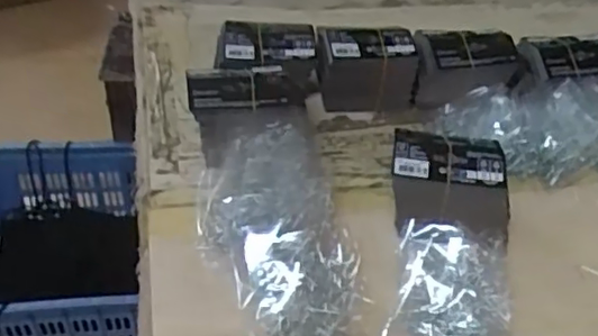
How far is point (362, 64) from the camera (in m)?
0.709
